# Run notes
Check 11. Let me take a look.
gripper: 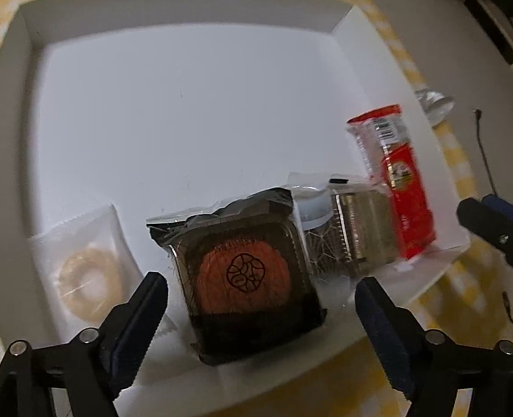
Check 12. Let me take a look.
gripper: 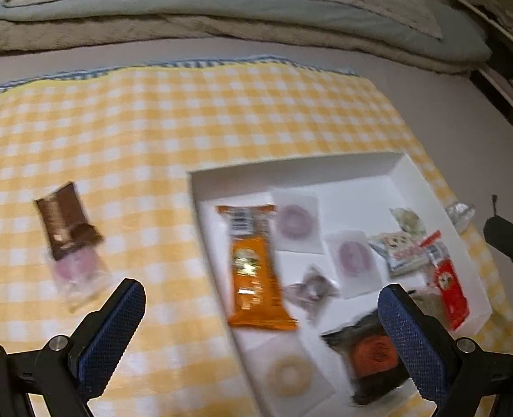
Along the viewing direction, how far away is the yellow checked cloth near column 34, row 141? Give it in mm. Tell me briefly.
Around 283 mm.

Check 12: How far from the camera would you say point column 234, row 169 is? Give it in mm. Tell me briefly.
Roughly 285 mm from the viewpoint.

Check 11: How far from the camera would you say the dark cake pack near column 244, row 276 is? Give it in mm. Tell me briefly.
Close to 123 mm.

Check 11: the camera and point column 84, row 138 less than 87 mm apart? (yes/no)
No.

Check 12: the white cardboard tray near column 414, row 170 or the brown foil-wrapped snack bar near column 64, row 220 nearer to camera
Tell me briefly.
It looks like the brown foil-wrapped snack bar is nearer.

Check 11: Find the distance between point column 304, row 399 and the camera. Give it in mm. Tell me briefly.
Close to 140 mm.

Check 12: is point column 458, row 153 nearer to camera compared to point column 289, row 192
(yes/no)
No.

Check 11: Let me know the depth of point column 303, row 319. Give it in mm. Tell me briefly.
Point column 303, row 319 sits about 128 mm away.

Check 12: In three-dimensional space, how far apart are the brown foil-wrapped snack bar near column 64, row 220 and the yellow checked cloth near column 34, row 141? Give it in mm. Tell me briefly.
~143 mm

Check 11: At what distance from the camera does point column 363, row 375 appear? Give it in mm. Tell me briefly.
155 mm.

